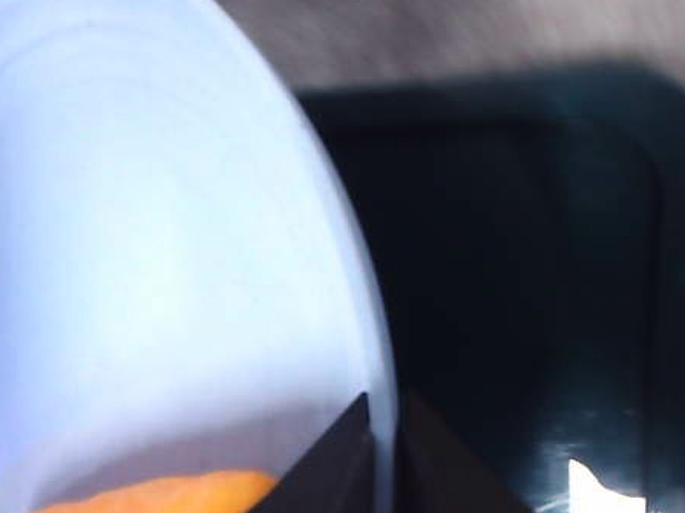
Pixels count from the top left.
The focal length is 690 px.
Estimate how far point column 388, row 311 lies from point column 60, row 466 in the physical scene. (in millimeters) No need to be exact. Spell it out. Ninety millimetres
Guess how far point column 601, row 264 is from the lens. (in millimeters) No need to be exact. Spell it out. One hundred thirty-six millimetres
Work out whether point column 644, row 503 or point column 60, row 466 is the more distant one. Point column 60, row 466
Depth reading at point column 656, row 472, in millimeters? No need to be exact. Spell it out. One hundred thirty millimetres
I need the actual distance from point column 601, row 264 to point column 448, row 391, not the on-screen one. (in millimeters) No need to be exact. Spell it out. Forty-five millimetres
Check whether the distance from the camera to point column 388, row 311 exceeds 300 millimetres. Nope
